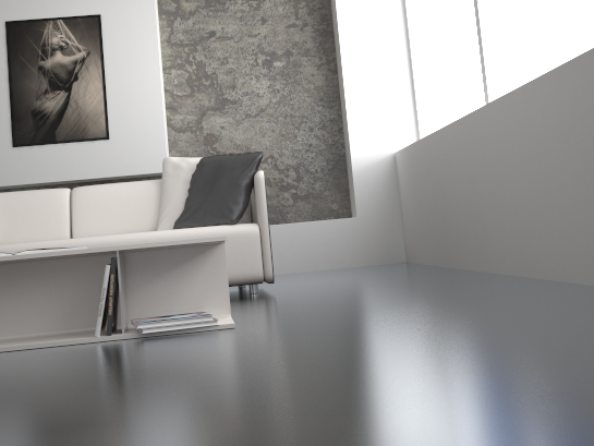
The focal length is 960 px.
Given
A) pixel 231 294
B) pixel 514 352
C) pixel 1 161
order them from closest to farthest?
1. pixel 514 352
2. pixel 231 294
3. pixel 1 161

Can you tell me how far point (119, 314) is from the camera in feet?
11.7

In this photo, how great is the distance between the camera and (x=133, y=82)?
7516mm

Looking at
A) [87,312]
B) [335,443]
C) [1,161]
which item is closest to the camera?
[335,443]

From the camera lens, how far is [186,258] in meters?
3.60

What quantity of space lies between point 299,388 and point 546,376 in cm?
47

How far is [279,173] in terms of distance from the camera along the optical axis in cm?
786

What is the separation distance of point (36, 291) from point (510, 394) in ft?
7.53

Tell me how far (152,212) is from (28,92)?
2.35 metres

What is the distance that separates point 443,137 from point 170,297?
2.84m

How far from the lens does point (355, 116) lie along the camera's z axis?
7.63 metres

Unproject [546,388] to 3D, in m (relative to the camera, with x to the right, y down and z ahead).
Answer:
(0.42, 0.28, 1.67)

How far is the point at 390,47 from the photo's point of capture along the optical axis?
7665mm

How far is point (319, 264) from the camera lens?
7.59 metres

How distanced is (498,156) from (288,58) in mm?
3445

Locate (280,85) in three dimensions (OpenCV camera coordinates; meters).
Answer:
(-0.14, -1.14, 7.88)

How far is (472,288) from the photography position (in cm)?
417

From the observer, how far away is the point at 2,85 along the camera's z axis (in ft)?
24.4

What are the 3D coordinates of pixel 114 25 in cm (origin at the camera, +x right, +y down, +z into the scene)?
(-145, -157, 751)

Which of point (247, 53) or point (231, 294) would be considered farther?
point (247, 53)

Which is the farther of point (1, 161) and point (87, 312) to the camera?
point (1, 161)

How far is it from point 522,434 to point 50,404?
3.47ft

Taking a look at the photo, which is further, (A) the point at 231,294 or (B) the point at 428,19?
(B) the point at 428,19
